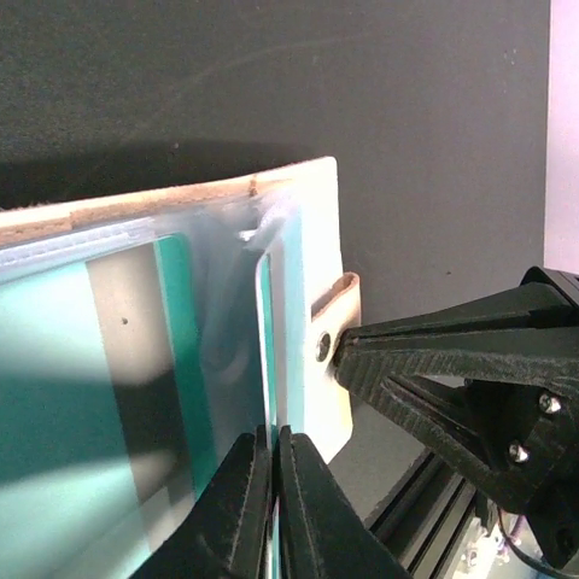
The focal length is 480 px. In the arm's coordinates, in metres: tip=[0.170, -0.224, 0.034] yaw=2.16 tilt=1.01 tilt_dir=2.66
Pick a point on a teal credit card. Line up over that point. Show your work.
Teal credit card: at (47, 428)
Spot straight below the gripper: (192, 435)
Offset right in the picture ≈ -0.034 m
Offset up in the picture ≈ 0.010 m
Picture right, in the arm's axes = (cos(yaw), sin(yaw)) = (cos(2.16), sin(2.16)) = (-0.556, 0.831)
Picture up, in the arm's axes = (-sin(yaw), cos(yaw)) = (-0.831, -0.556)
Move = offset right · picture right + offset up · picture up = -0.034 · (-0.556, 0.831) + 0.010 · (-0.831, -0.556) = (0.011, -0.034) m
New position = tip + move = (0.170, -0.224) + (0.011, -0.034) = (0.181, -0.258) m
Length of the move = √(0.011² + (-0.034)²) = 0.036 m
Lined up already (within 0.02 m)? 0.036 ≥ 0.02, so no
